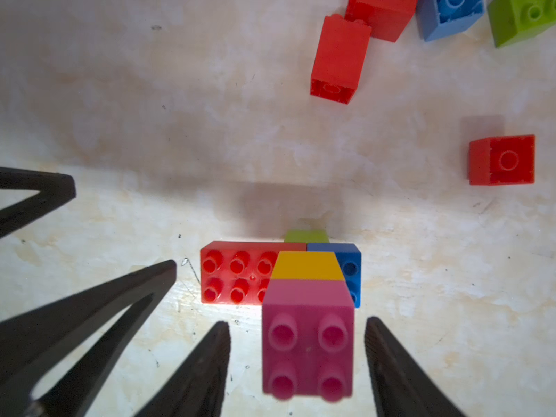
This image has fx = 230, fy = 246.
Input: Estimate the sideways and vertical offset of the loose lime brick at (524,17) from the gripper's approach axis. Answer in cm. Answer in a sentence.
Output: The in-plane displacement from the gripper axis to the loose lime brick at (524,17) amounts to 15.3 centimetres to the right and 12.1 centimetres up.
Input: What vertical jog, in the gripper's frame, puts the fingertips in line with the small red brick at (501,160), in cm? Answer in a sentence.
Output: The TCP, moving up or down in gripper coordinates to center on the small red brick at (501,160), needs to go 3.8 centimetres up.
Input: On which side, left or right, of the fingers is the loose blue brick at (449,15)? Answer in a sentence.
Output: Relative to my fingers, the loose blue brick at (449,15) is on my right.
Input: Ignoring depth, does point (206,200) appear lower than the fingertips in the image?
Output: No.
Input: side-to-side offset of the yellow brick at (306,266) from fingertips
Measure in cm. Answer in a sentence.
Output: The left/right gap between the gripper fingers and the yellow brick at (306,266) measures 0.4 centimetres to the right.
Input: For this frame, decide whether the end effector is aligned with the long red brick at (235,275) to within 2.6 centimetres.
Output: No
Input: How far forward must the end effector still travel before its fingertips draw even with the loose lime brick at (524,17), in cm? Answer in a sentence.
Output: Ignoring sideways offset, the loose lime brick at (524,17) is ahead of the fingertips along the approach axis by 13.2 centimetres.
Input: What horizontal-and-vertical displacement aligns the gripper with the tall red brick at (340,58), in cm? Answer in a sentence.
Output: Pointing the fingers straight at the tall red brick at (340,58) calls for a shift of 2.7 centimetres to the right and 9.7 centimetres up.
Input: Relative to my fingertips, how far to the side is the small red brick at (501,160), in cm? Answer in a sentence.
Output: Relative to the jaws, the side-to-side position of the small red brick at (501,160) is 14.4 centimetres to the right.
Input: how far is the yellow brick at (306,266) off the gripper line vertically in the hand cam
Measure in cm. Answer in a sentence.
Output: Seen from the wrist camera, the yellow brick at (306,266) sits off the gripper axis vertically, at 1.0 centimetres up.
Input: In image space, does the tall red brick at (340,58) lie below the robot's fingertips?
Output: No.
